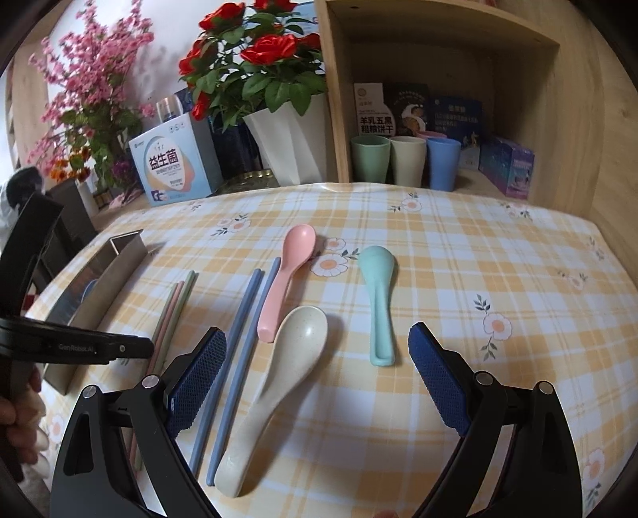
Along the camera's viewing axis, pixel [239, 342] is nineteen centimetres out.
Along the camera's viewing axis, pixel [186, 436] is thirteen centimetres out.
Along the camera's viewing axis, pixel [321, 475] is ten centimetres out.
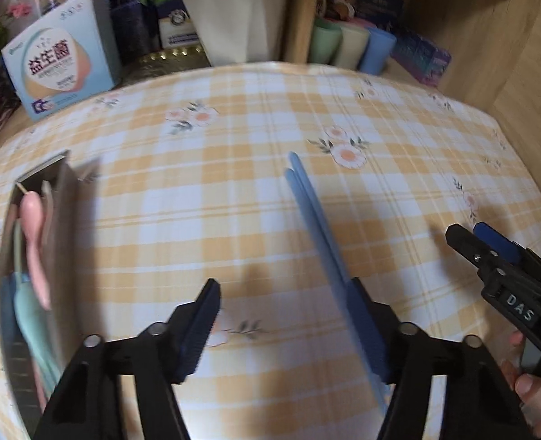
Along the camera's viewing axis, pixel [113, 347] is six centimetres out.
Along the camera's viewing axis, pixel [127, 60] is forty centimetres out.
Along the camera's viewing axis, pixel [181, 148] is twenty-four centimetres out.
